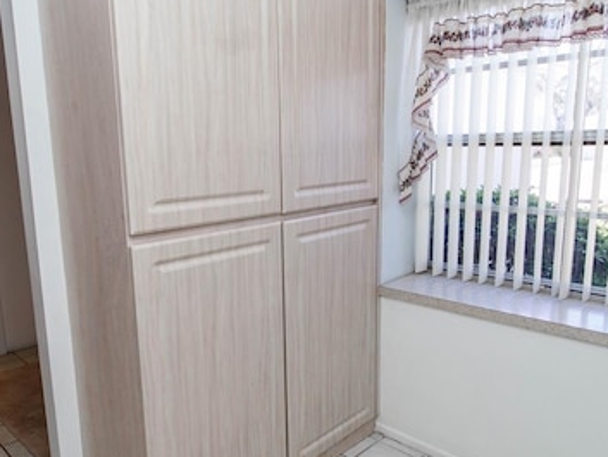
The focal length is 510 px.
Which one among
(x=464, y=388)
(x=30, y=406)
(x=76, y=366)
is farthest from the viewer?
(x=30, y=406)

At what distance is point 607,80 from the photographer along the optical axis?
1.88 m

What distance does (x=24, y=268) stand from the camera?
3.52 m

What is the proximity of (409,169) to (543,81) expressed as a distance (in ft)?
2.05

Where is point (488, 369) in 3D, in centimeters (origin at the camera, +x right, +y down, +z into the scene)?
(73, 57, 205)

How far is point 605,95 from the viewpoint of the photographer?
1.89 metres

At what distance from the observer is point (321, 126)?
194 cm

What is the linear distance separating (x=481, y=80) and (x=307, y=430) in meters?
1.60

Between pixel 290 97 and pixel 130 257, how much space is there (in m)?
0.79

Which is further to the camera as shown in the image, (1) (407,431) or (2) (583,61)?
(1) (407,431)

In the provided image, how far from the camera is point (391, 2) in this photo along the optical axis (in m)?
2.25

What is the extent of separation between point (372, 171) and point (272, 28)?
78 cm

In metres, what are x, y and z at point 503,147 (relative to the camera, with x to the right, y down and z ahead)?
(0.81, -0.33, 2.15)

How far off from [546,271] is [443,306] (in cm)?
45

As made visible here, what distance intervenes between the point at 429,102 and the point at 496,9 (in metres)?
0.42

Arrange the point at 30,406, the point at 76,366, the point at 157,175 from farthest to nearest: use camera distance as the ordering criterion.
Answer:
the point at 30,406 → the point at 76,366 → the point at 157,175

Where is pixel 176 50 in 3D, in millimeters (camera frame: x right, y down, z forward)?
(-361, -496, 1438)

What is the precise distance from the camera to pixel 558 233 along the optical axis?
6.73 feet

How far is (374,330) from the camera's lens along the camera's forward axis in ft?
7.69

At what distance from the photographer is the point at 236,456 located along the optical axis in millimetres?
1740

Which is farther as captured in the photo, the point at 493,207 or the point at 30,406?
the point at 30,406

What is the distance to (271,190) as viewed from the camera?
1.75 metres

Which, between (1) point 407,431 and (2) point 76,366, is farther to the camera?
(1) point 407,431
